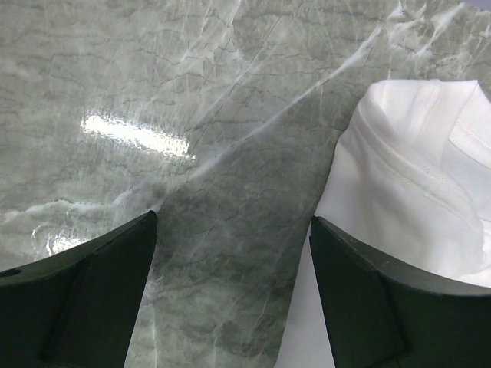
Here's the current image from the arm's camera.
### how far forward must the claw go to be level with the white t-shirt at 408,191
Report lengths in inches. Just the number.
0.5

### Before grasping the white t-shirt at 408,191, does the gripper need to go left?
no

